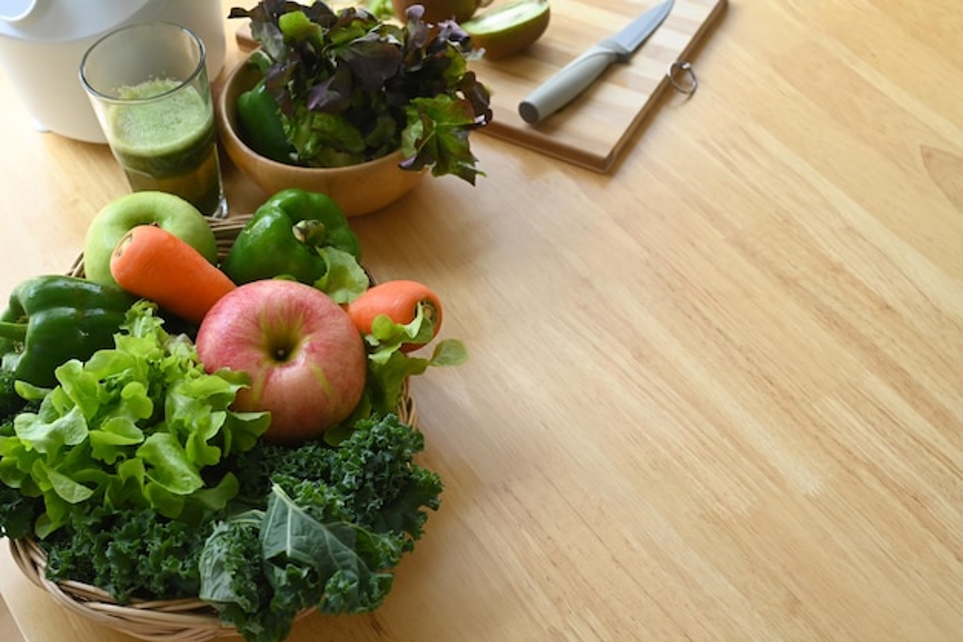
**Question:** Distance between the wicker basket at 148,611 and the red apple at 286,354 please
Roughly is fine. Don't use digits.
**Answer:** Seventeen centimetres.

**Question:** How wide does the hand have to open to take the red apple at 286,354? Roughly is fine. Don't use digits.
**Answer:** Eight centimetres.

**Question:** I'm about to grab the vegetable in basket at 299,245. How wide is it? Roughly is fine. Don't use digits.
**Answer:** Eight centimetres.

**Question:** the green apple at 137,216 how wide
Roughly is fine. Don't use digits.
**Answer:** Seven centimetres.

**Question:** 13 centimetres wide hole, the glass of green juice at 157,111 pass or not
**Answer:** Yes.

